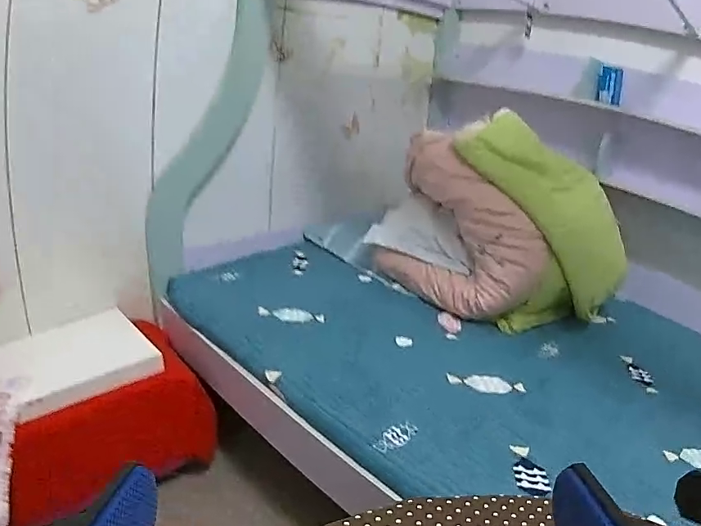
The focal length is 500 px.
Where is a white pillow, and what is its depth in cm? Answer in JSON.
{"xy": [420, 229], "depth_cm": 139.9}
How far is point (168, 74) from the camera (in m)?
1.13
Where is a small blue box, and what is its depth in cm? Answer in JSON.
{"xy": [610, 78], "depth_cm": 129.5}
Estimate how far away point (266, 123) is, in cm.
140.0
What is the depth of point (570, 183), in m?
1.25
